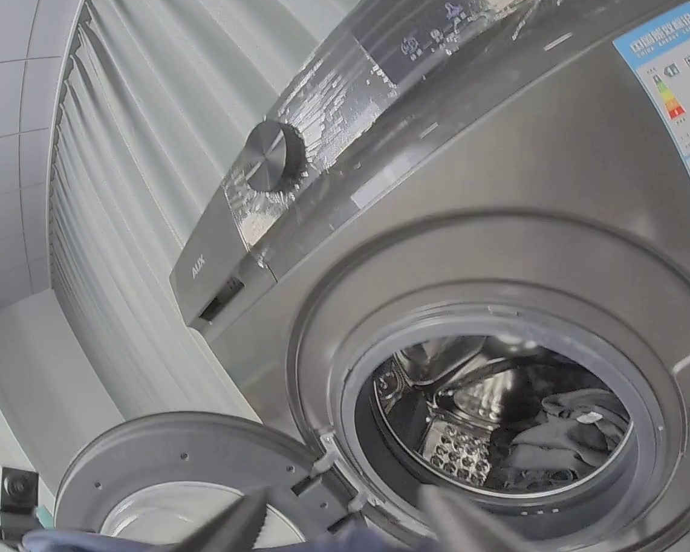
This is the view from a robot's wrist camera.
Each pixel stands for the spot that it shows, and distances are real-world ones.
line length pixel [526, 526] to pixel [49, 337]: 4598 mm
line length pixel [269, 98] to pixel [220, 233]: 695 mm
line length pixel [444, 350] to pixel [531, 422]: 216 mm
